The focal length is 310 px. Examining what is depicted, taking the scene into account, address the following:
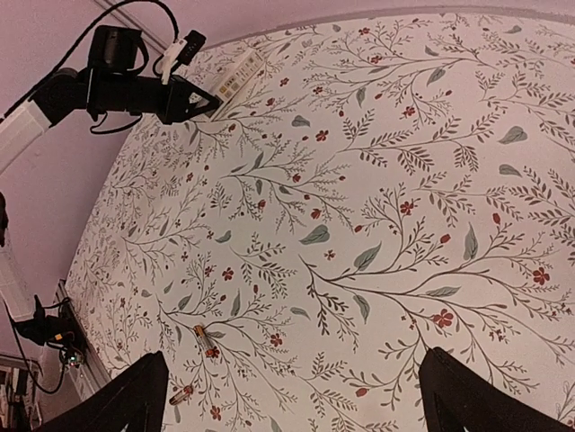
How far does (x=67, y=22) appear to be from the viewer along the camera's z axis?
54.3cm

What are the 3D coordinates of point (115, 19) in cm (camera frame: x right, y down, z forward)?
(-48.1, -54.1, 63.7)

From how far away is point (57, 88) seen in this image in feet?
0.99

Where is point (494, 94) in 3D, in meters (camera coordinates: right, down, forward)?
(0.216, -0.127, 0.256)

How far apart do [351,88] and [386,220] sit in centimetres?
18.5

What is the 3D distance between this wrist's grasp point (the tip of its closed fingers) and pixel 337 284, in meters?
0.20

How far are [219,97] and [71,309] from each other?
0.60m

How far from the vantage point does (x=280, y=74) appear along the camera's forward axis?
0.45m

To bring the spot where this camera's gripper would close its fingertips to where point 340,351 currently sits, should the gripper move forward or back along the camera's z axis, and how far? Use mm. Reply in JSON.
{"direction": "forward", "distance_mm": 163}

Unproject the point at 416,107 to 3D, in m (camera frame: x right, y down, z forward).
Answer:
(0.139, -0.117, 0.302)

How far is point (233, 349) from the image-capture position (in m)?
0.32

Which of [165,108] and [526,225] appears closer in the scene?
[526,225]

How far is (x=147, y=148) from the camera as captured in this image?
2.032ft

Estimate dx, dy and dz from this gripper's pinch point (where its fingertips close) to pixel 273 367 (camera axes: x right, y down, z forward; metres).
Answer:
(-0.017, 0.101, 0.190)

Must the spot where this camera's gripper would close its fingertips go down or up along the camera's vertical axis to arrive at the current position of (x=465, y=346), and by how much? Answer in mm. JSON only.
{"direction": "down", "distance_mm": 52}

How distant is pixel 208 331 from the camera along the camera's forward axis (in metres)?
0.34

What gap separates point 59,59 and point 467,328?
0.95 metres

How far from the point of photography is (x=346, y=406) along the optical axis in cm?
23.2

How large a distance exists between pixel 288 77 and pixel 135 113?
0.788ft

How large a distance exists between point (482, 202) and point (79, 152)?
865mm

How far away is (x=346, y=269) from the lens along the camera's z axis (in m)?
0.28

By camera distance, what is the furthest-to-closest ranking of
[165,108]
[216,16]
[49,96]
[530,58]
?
[216,16], [165,108], [49,96], [530,58]

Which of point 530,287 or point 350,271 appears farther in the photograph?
point 350,271

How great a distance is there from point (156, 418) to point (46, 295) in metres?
0.88

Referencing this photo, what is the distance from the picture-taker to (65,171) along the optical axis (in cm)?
65.4

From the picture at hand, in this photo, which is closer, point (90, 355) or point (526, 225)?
point (526, 225)

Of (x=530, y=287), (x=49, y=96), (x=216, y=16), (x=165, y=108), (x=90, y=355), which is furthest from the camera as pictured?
(x=216, y=16)
